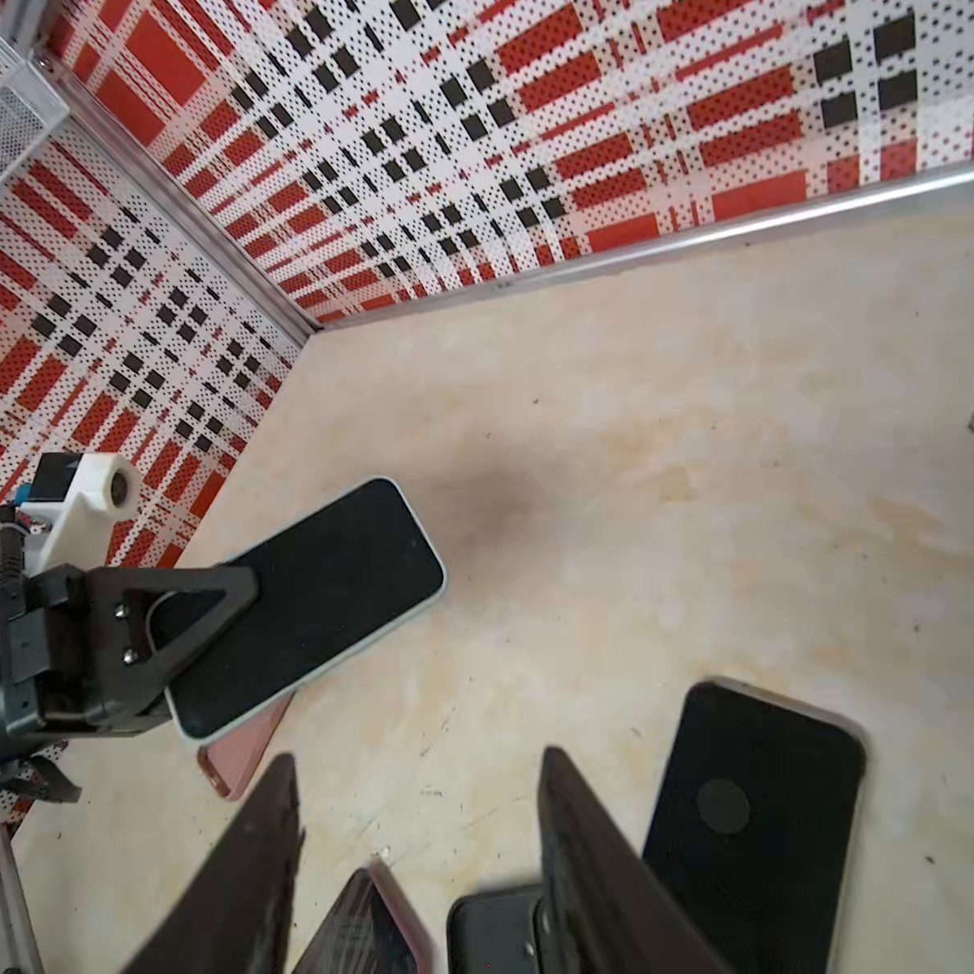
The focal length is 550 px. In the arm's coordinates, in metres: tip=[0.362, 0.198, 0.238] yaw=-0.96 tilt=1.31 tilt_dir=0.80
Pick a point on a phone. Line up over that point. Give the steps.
Phone: at (764, 773)
Where the gripper would land: (722, 940)
Error right in the picture ~ 0.041 m
Error up in the picture ~ 0.051 m
Picture right, in the arm's axes = (cos(yaw), sin(yaw)) = (cos(-0.96), sin(-0.96)) = (0.574, -0.819)
Picture up, in the arm's axes = (-sin(yaw), cos(yaw)) = (0.819, 0.574)
Move = error right * picture right + error up * picture up = 0.041 * (0.574, -0.819) + 0.051 * (0.819, 0.574) = (0.065, -0.004) m
Target = tip + move = (0.362, 0.198) + (0.065, -0.004) = (0.427, 0.194) m
Length of the move = sqrt(0.065**2 + (-0.004)**2) = 0.065 m
Lined up to begin with (within 0.02 m)? 0.065 >= 0.02, so no
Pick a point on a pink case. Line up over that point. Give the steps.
Pink case: at (229, 759)
Where the gripper would land: (722, 940)
Error right in the picture ~ -0.345 m
Error up in the picture ~ 0.139 m
Picture right, in the arm's axes = (cos(yaw), sin(yaw)) = (cos(-0.96), sin(-0.96)) = (0.574, -0.819)
Picture up, in the arm's axes = (-sin(yaw), cos(yaw)) = (0.819, 0.574)
Move = error right * picture right + error up * picture up = -0.345 * (0.574, -0.819) + 0.139 * (0.819, 0.574) = (-0.084, 0.362) m
Target = tip + move = (0.362, 0.198) + (-0.084, 0.362) = (0.278, 0.560) m
Length of the move = sqrt((-0.084)**2 + 0.362**2) = 0.372 m
Lined up to begin with (within 0.02 m)? 0.372 >= 0.02, so no
